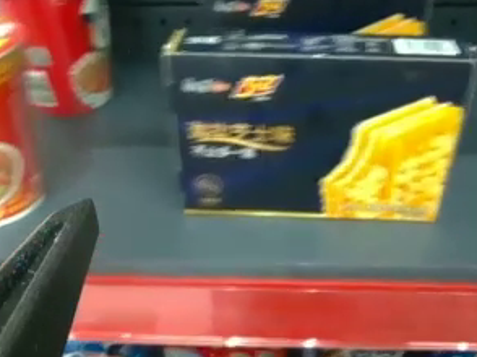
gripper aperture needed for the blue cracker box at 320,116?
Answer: 94 millimetres.
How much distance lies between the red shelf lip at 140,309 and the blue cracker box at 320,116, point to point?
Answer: 135 millimetres.
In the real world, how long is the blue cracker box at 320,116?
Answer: 145 millimetres.
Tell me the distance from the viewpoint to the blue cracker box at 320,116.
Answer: 264 millimetres.
